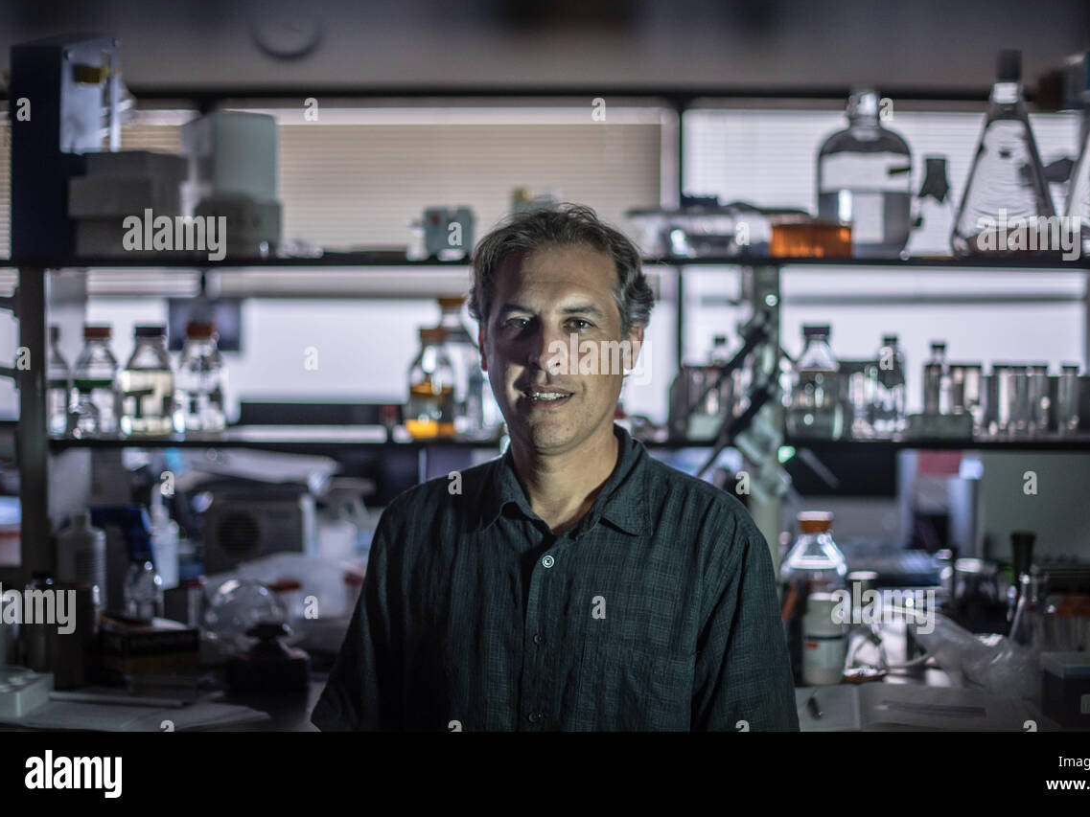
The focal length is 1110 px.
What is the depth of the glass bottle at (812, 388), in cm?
205.5
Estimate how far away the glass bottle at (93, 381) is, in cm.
212.3
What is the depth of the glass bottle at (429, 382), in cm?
210.4
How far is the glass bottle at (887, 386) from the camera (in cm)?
210.4
